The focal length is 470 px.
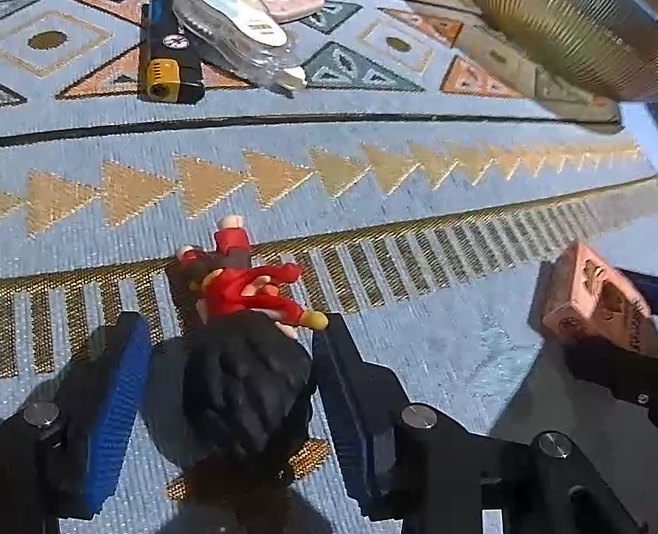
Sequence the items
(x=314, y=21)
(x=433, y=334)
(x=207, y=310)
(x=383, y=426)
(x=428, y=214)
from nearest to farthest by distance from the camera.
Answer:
(x=383, y=426), (x=207, y=310), (x=433, y=334), (x=428, y=214), (x=314, y=21)

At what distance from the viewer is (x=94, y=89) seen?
0.162 m

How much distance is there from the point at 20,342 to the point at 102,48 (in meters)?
0.138

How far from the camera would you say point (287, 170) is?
176mm

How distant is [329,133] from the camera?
196 millimetres

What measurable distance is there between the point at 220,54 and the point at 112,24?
0.060 m

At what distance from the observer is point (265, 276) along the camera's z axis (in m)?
0.128

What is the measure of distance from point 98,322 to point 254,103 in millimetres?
115

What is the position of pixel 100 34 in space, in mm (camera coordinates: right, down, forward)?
(-102, -106, 179)

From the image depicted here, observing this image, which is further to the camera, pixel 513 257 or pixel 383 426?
pixel 513 257

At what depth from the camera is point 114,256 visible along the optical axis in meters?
0.132

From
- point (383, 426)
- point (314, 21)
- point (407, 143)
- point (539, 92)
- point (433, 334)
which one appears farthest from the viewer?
point (539, 92)

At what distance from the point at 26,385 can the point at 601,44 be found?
351 millimetres

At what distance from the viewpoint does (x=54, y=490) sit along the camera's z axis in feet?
0.208

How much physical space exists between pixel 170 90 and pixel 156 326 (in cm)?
9.6

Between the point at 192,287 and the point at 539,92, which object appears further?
the point at 539,92

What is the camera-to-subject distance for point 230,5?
188 mm

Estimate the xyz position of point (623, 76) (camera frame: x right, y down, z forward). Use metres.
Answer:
(0.219, -0.122, 0.272)

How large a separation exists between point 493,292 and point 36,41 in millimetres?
225

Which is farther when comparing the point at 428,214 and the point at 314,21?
the point at 314,21

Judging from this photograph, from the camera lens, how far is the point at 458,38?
305 millimetres

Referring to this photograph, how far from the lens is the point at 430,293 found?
171mm

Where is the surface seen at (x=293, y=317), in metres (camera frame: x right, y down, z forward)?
(-0.009, 0.013, 0.123)
